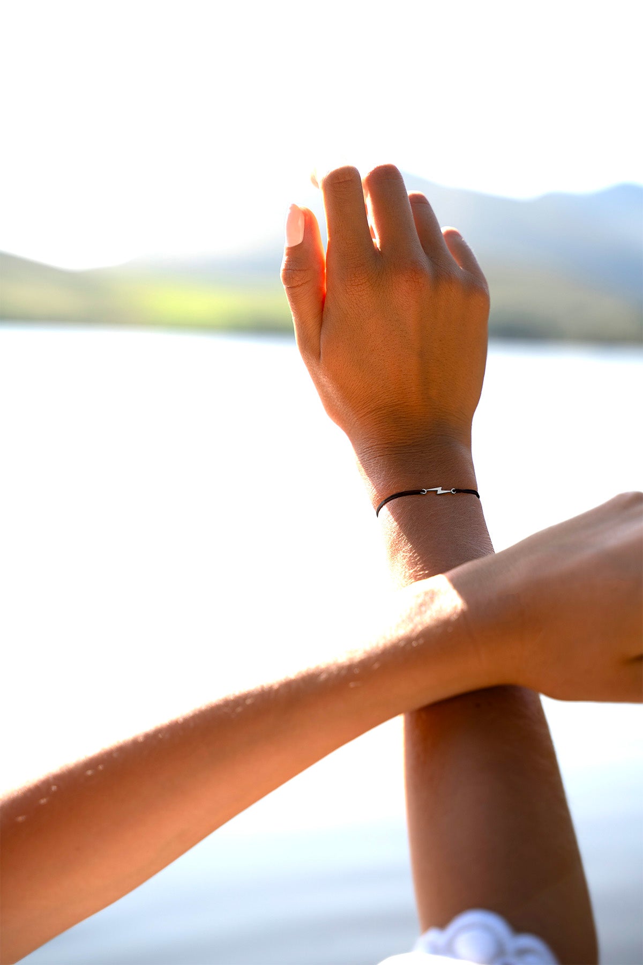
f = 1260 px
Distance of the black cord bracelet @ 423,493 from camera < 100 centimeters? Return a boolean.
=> True
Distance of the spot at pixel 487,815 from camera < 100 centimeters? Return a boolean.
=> True
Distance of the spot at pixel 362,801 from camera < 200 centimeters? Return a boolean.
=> True
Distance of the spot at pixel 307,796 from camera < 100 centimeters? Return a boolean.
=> True
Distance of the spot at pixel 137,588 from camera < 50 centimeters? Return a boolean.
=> False
